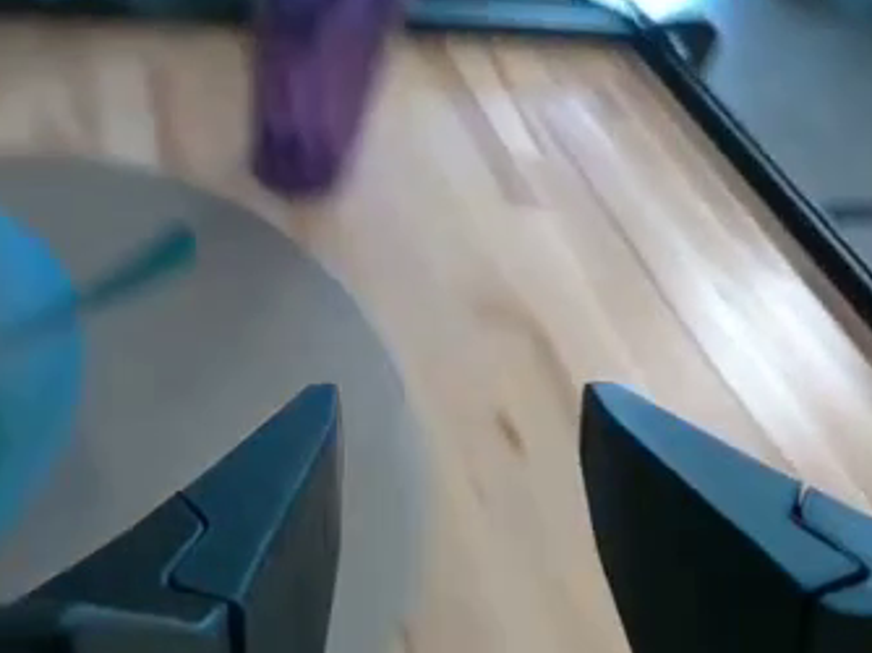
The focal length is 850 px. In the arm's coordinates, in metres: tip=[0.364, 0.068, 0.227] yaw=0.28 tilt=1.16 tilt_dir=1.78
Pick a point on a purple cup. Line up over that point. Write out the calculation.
Purple cup: at (327, 32)
Going straight down, the gripper lands: below the picture
Offset right in the picture ≈ -0.028 m
Offset up in the picture ≈ 0.333 m
Picture right, in the arm's axes = (cos(yaw), sin(yaw)) = (cos(0.28), sin(0.28)) = (0.961, 0.276)
Picture up, in the arm's axes = (-sin(yaw), cos(yaw)) = (-0.276, 0.961)
Move = offset right × picture right + offset up × picture up = -0.028 × (0.961, 0.276) + 0.333 × (-0.276, 0.961) = (-0.119, 0.312) m
Goal = tip + move = (0.364, 0.068) + (-0.119, 0.312) = (0.245, 0.380) m
Distance to move = √((-0.119)² + 0.312²) = 0.334 m
Already lined up (within 0.02 m)? 0.334 ≥ 0.02, so no
